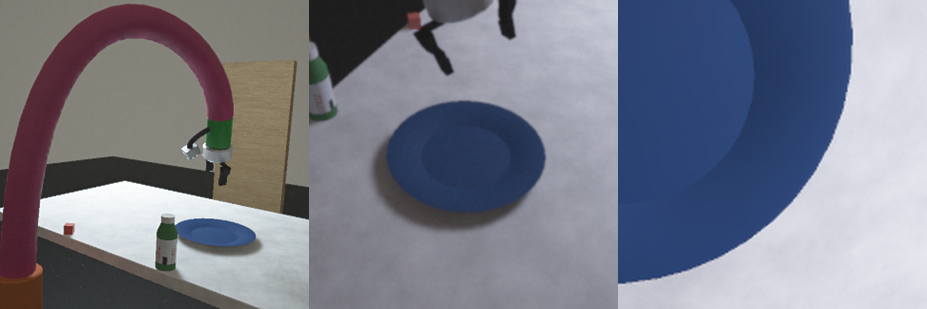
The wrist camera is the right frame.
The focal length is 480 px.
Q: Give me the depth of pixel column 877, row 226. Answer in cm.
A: 33.1 centimetres
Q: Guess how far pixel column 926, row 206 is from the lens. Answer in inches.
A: 13.3 inches
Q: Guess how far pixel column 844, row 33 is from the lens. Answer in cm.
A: 23.7 centimetres
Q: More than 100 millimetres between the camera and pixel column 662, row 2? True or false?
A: true
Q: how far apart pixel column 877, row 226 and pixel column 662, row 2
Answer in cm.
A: 20.4 centimetres
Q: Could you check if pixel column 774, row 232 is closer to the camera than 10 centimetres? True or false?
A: false
